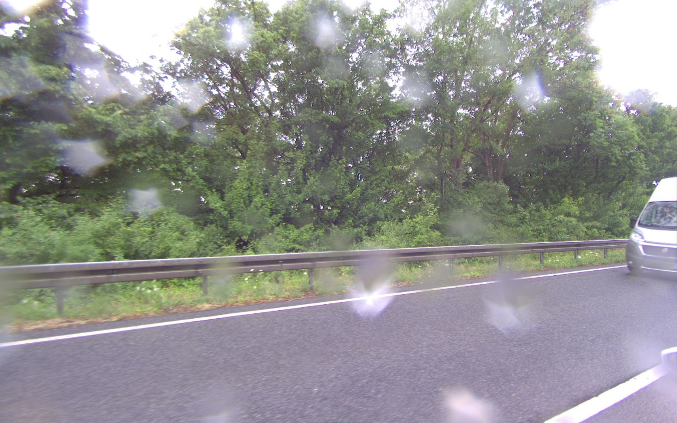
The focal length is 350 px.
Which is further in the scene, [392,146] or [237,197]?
[392,146]

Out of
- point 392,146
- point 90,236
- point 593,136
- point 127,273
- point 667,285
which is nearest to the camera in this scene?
point 127,273

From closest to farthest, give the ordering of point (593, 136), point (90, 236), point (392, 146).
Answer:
point (90, 236) < point (392, 146) < point (593, 136)

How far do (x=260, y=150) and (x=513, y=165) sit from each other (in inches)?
548

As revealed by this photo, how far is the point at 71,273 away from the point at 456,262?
1001cm

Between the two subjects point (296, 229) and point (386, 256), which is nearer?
point (386, 256)

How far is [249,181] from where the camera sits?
10.1 meters

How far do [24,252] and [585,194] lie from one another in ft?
74.4

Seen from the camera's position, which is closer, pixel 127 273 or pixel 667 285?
pixel 127 273

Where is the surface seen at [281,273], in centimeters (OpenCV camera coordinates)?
(-142, 135, 824)

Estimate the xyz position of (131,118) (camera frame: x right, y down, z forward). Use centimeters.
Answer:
(-582, -256, 965)

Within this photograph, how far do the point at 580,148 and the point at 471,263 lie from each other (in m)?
14.3

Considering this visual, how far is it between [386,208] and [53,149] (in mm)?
9241

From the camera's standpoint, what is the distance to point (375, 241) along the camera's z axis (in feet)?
32.6

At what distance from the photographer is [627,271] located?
31.0 feet

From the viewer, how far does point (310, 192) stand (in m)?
11.1

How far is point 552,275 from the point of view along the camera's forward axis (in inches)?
341

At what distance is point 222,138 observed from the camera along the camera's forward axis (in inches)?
378

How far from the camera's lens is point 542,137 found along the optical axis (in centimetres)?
1815

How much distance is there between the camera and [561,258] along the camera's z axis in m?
11.5

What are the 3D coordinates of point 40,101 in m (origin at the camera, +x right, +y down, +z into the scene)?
(-7.11, -2.55, 8.19)

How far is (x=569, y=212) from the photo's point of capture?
58.6 feet

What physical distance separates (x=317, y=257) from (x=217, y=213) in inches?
182
